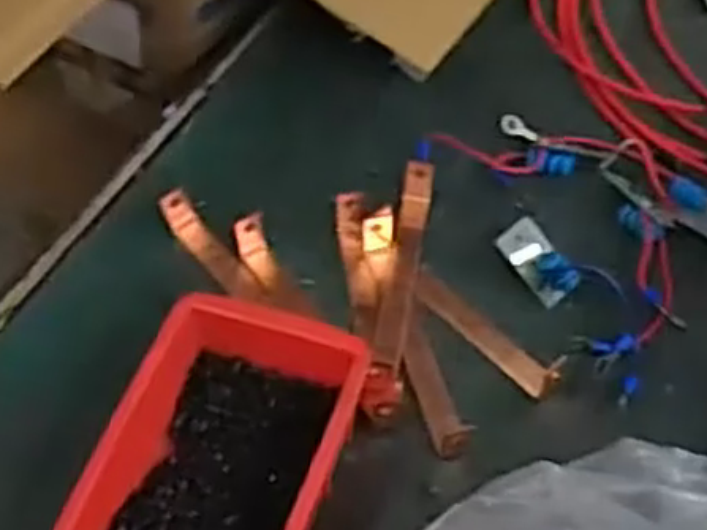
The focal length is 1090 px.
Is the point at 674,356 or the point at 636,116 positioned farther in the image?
the point at 636,116

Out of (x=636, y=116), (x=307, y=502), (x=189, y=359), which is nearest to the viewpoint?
(x=307, y=502)

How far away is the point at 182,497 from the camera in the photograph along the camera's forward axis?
0.504 metres

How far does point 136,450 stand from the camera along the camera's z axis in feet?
1.627

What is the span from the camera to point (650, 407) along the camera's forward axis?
0.536 m

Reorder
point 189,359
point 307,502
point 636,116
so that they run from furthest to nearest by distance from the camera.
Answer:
point 636,116
point 189,359
point 307,502

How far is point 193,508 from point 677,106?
368mm

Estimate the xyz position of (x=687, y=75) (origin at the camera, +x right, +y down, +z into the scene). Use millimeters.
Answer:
(205, -116, 669)

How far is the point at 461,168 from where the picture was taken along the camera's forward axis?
0.628 meters

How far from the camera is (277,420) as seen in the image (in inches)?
20.54

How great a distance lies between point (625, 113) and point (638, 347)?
161 millimetres

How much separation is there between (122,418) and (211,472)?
5.6 centimetres

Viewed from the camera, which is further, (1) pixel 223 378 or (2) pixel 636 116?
(2) pixel 636 116

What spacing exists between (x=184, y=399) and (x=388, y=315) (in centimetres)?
11.3

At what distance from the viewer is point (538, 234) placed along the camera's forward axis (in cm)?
58.5

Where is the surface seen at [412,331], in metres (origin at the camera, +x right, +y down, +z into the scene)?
(0.030, 0.034, 0.563)

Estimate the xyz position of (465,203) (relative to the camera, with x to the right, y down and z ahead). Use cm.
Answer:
(6.3, -3.4, 61.3)

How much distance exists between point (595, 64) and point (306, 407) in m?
0.297

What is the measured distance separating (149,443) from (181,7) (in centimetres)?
29.6

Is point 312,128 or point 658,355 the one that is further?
point 312,128

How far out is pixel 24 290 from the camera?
591 mm

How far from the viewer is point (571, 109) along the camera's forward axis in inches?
25.38

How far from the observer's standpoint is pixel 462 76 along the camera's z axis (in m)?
0.656
